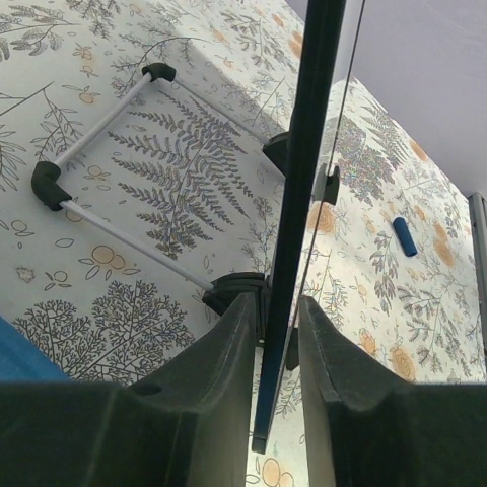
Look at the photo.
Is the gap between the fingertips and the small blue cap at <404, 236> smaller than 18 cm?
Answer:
no
